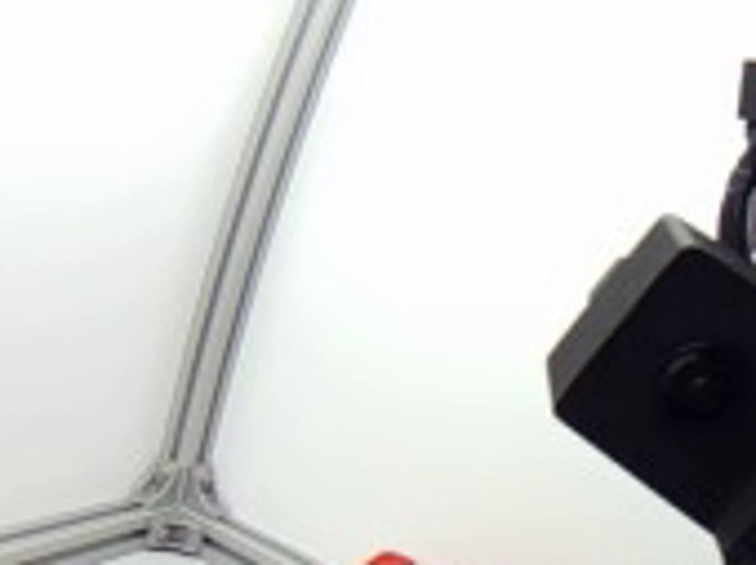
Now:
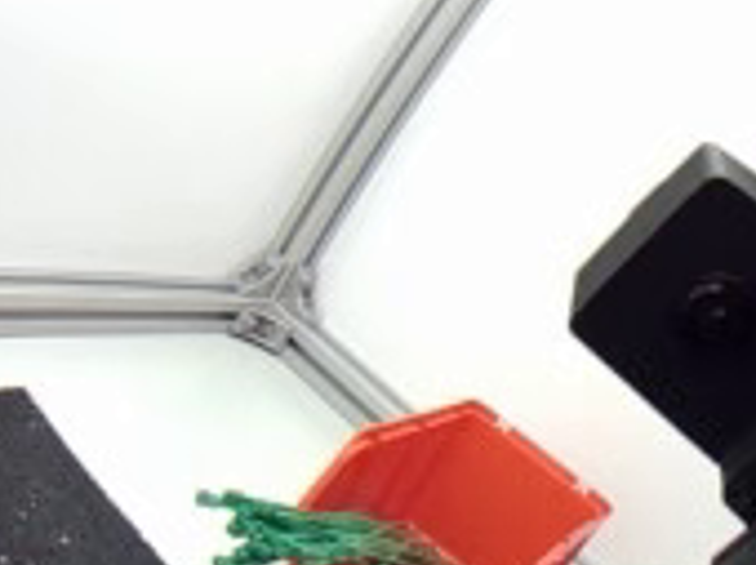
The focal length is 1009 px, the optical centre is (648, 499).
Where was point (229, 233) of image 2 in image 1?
[118, 451]
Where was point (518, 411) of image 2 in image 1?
[431, 551]
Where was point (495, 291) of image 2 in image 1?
[399, 434]
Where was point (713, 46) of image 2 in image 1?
[515, 144]
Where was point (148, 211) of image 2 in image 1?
[35, 456]
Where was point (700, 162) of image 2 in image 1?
moved
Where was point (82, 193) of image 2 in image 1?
out of view
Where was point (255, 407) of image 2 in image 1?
out of view
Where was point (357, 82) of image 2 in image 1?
[196, 275]
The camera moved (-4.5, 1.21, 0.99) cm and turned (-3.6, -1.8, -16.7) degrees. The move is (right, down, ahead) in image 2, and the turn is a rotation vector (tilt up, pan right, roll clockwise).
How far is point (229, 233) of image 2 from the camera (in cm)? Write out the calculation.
Match in image 1: (118, 451)
Lens distortion: too large to triangulate
Depth by eye ≈ 86.8 cm
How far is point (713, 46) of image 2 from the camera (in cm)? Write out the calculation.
Match in image 1: (515, 144)
Lens distortion: too large to triangulate
Depth by eye ≈ 79.9 cm
